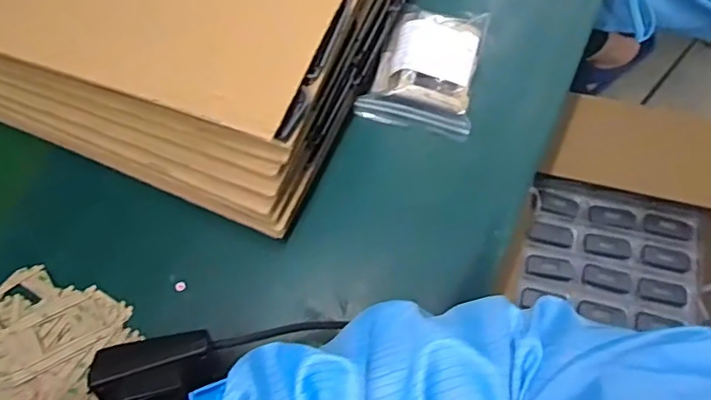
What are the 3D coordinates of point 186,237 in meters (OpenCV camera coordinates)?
(-0.128, 0.029, 0.429)

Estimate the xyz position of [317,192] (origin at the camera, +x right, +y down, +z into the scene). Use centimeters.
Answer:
(-3.0, -0.6, 45.0)

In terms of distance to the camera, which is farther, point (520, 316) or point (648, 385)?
point (520, 316)

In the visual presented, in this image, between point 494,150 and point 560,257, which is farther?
point 560,257

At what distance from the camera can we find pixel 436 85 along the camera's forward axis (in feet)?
1.480

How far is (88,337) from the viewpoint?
1.296 ft

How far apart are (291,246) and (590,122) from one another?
0.752 meters

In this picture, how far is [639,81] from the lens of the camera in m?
1.331

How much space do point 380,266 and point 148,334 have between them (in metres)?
0.173

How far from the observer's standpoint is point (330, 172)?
0.456m

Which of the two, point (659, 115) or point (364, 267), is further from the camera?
point (659, 115)

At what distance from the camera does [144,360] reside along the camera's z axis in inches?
12.85

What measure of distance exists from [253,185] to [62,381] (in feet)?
0.610

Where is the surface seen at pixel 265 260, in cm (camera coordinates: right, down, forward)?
(-6.7, 4.5, 42.1)

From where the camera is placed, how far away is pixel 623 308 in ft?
3.135

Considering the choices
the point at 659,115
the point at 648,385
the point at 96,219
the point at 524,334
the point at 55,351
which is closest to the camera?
the point at 648,385

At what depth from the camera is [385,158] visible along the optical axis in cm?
45.6

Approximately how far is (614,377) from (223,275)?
0.861 ft

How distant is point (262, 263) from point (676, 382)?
0.881ft

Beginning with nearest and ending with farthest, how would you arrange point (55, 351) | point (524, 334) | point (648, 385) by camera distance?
point (648, 385), point (524, 334), point (55, 351)

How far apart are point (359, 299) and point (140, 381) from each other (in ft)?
0.529

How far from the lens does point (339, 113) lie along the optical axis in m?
0.433

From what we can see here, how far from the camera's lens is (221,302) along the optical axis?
40.7cm
